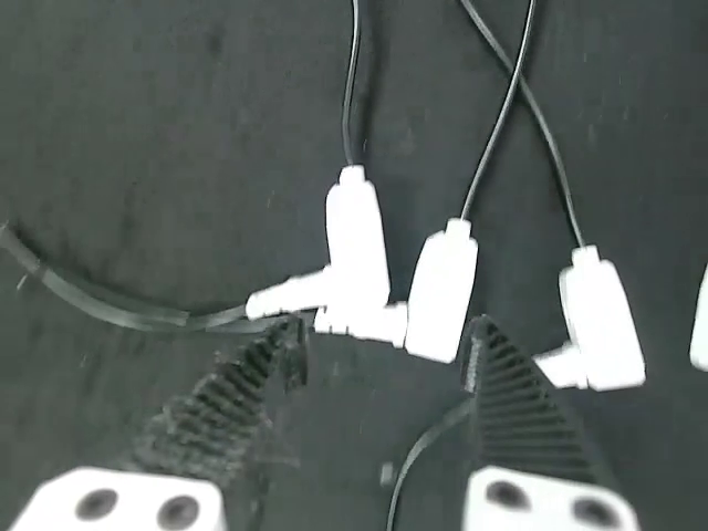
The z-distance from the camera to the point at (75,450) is 0.238 metres.
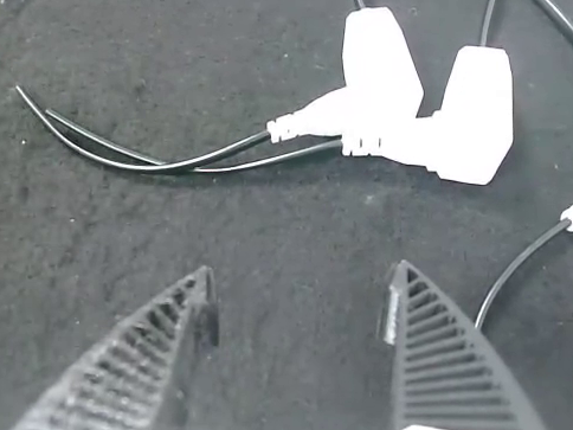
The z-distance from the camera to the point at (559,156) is 0.217 metres.
